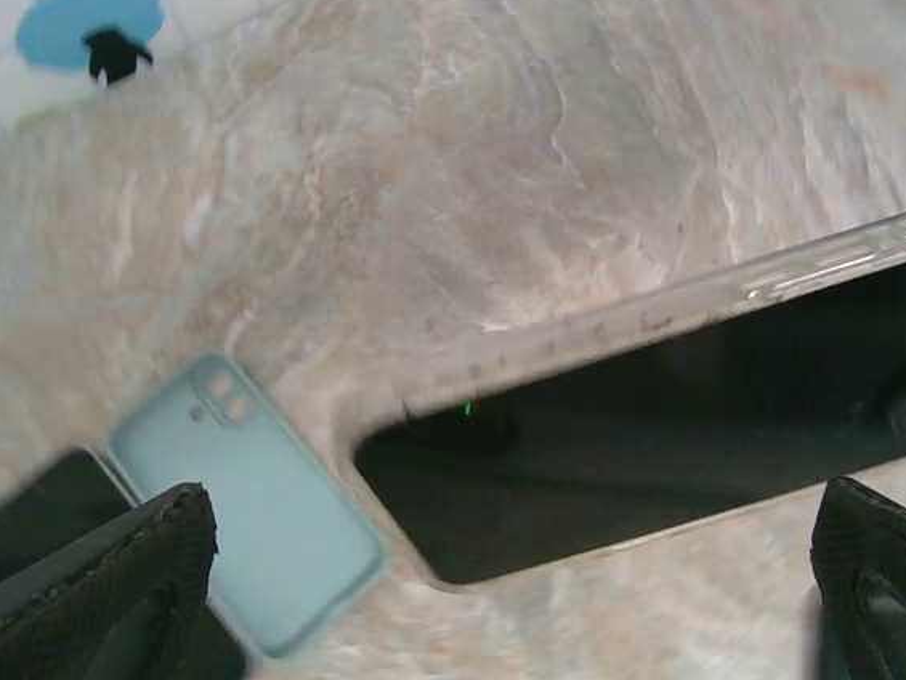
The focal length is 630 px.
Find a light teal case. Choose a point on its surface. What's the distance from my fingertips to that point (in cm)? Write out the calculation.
Where the fingertips would meet: at (513, 516), depth ≈ 9.6 cm
Light teal case: at (299, 549), depth ≈ 30.5 cm
Forward = object depth − fingertip depth = 30.5 − 9.6 = 20.9 cm
Right of the fingertips ≈ -10.2 cm
Down from the fingertips ≈ 8.9 cm
Straight-line distance = √(forward² + right² + down²) = √(20.9² + (-10.2)² + 8.9²) = 24.9 cm
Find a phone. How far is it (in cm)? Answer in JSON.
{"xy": [74, 497], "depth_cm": 30.2}
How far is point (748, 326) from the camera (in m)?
0.110
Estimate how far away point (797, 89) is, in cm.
44.0
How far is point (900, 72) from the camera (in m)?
0.451
